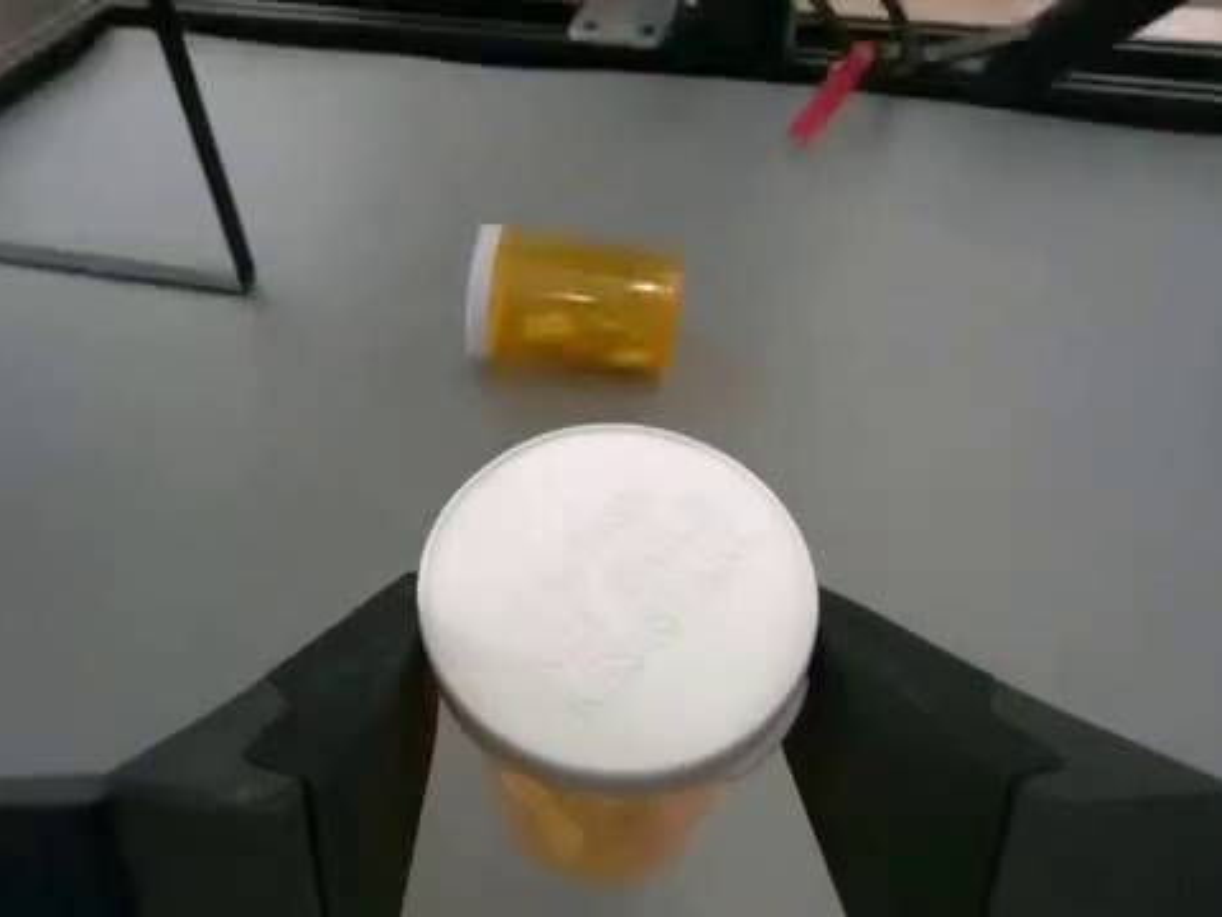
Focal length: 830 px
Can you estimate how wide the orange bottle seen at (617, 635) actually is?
Approx. 42 millimeters
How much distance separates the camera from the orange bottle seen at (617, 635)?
Approx. 87 millimeters
